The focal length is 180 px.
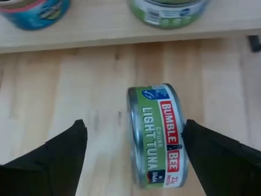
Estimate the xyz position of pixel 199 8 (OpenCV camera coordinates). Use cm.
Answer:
(5.9, -7.7, 15.6)

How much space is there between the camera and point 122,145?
19.3cm

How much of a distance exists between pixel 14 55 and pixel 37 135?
0.381 feet

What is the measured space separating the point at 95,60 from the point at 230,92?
0.535 feet

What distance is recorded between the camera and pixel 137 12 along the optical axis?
0.166 metres

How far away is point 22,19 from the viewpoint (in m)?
0.155

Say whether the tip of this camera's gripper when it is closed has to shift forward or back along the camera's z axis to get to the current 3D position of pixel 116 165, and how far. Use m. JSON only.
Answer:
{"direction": "forward", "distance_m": 0.078}

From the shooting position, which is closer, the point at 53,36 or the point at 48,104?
the point at 53,36

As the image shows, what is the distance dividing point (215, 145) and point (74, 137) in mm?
62

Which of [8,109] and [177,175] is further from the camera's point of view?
[8,109]

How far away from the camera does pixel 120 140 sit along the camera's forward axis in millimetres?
194

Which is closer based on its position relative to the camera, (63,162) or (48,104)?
(63,162)

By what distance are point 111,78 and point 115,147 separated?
8.1 cm

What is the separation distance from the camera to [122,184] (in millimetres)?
183

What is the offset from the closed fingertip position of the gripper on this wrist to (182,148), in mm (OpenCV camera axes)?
(30, 12, 2)

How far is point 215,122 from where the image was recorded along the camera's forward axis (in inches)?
7.75

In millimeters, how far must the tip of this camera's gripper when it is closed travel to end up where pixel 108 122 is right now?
94

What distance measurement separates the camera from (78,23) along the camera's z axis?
17.4 centimetres

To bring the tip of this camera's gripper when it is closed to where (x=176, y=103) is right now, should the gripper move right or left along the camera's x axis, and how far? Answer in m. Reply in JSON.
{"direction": "right", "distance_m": 0.028}

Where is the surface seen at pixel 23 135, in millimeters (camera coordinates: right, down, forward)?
(-126, 44, 198)

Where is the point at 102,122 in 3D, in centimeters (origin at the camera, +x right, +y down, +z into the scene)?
(-3.2, 2.8, 20.0)

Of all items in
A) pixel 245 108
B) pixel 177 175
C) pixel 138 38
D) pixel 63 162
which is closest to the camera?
pixel 63 162

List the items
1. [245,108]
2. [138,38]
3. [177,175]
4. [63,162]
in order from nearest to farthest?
[63,162]
[177,175]
[138,38]
[245,108]

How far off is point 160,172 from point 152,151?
1.5cm

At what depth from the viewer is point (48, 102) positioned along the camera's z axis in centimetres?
20.7

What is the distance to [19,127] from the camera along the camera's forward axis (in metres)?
0.200

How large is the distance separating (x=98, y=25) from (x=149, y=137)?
0.123 meters
